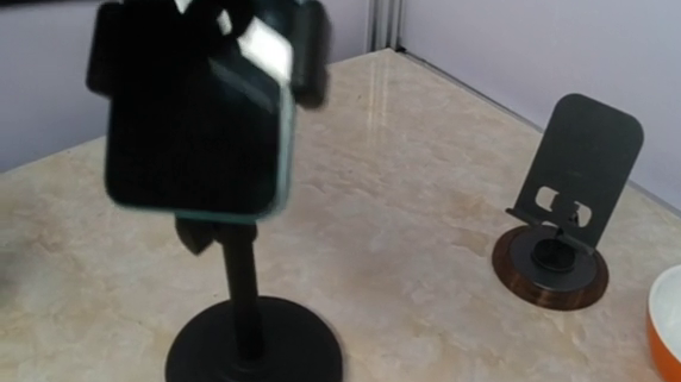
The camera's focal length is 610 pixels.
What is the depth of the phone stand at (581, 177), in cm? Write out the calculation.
True span ≈ 15.2 cm
Endpoints: (537, 305), (606, 106)
Apparent span = √((606 - 537)² + (305 - 106)²) = 211 px
Distance = focal length · true span / apparent span = 610 · 15.2 / 211 = 43.9 cm
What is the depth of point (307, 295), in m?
0.437
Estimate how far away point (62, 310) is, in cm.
40.9
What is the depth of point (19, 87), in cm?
53.8
